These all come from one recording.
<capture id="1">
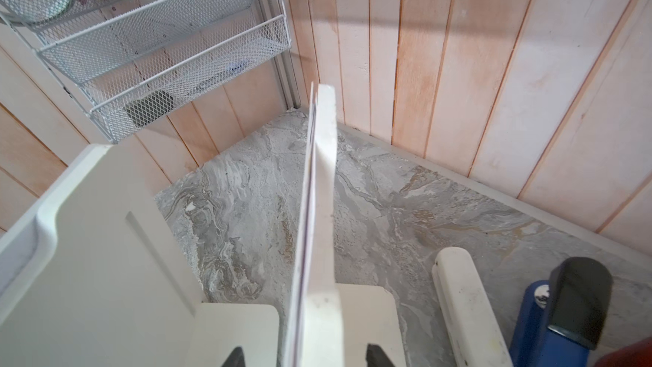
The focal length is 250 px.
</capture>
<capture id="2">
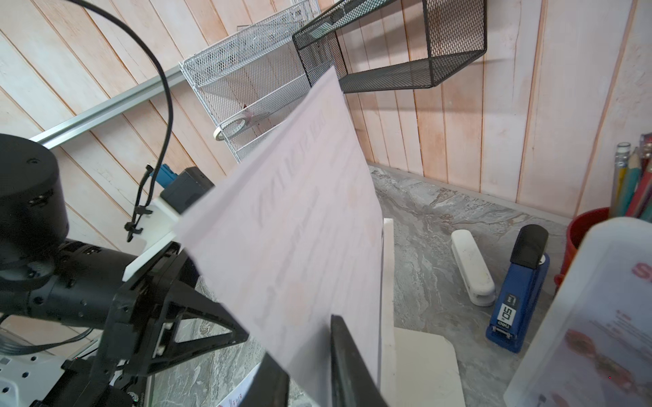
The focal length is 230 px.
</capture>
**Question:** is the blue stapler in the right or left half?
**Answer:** right

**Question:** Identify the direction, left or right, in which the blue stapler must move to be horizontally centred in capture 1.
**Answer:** left

